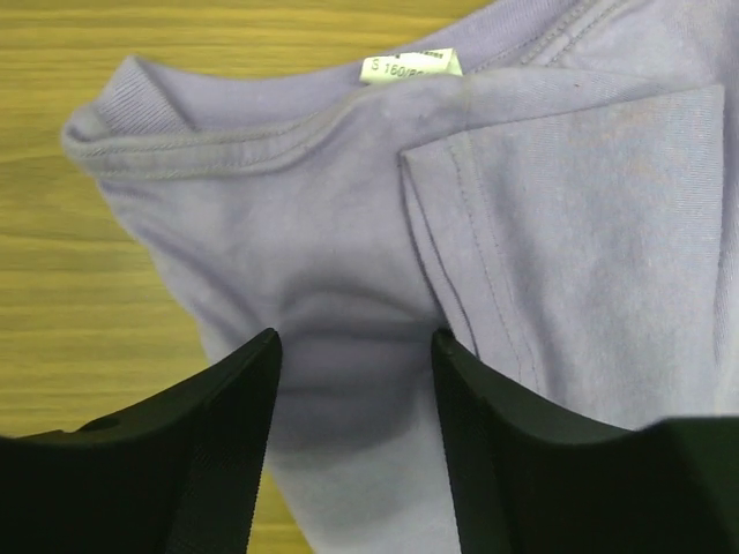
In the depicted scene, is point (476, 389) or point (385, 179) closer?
point (476, 389)

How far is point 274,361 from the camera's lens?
13.9 cm

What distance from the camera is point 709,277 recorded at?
0.144 meters

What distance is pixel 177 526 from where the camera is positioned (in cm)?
7.3

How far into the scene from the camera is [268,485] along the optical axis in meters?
0.164

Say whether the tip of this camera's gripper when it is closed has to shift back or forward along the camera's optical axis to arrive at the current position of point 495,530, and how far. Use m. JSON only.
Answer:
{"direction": "back", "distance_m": 0.074}

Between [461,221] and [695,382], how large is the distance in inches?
3.75

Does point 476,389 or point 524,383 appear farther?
point 524,383

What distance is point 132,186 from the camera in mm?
144

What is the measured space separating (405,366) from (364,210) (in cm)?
5.5

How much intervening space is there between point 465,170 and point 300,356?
0.268ft

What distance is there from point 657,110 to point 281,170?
117 millimetres

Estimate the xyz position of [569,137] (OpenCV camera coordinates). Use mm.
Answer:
(61, -45, 140)

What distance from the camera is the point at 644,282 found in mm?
141

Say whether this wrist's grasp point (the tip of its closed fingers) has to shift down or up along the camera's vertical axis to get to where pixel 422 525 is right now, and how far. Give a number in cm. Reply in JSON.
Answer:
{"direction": "down", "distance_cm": 6.9}

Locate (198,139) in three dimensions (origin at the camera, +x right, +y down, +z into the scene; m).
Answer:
(-0.054, -0.045, 0.140)

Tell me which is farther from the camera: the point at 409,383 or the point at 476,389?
the point at 409,383

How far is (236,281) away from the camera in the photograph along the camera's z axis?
0.149 metres

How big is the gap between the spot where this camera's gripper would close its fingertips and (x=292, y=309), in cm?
2.2

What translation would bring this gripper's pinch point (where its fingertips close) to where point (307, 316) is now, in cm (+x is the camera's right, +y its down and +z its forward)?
(-1.5, -0.7, 0.2)

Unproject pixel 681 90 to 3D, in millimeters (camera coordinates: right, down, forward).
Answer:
(95, -59, 137)

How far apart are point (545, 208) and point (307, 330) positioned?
0.287 ft

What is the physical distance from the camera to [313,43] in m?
0.142

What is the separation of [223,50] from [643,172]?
0.136 m

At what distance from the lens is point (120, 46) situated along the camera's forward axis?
140 mm
